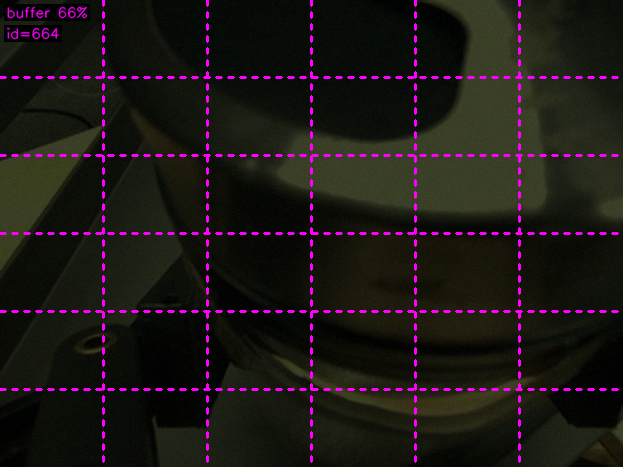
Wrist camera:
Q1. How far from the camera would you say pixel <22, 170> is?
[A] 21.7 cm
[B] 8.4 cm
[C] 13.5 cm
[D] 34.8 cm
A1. [D]

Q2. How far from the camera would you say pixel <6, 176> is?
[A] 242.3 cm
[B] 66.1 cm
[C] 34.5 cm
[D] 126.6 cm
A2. [C]

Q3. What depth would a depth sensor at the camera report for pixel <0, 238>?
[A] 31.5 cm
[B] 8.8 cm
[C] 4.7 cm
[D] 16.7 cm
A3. [A]

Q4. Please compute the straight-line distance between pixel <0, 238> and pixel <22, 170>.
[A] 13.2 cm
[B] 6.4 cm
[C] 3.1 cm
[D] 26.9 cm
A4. [B]

